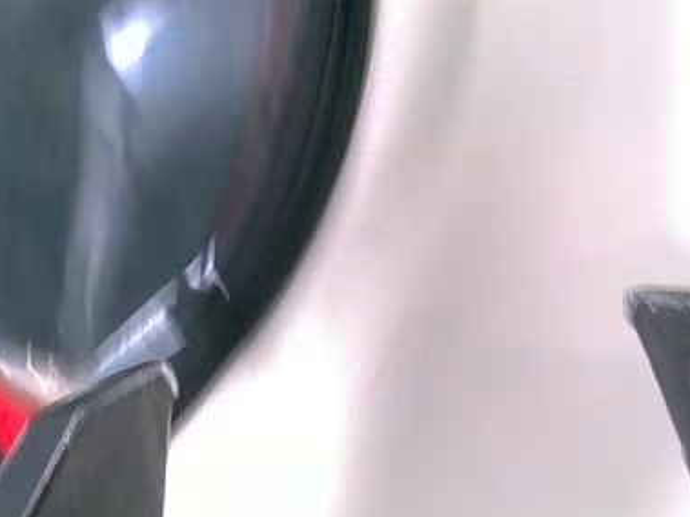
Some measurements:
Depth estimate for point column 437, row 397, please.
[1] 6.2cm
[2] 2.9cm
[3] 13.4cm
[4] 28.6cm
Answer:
[3]
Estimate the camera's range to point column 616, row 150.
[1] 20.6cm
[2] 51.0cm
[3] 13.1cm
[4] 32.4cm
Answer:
[3]
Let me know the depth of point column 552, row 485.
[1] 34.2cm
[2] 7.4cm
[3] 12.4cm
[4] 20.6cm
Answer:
[3]
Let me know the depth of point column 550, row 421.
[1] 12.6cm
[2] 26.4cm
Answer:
[1]
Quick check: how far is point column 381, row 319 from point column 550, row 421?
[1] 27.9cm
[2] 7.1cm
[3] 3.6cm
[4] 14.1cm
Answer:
[3]
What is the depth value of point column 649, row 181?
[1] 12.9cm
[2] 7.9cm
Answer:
[1]
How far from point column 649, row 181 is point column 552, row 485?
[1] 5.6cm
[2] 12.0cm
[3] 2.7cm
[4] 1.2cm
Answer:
[1]
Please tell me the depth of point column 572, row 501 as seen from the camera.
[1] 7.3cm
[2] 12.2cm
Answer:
[2]
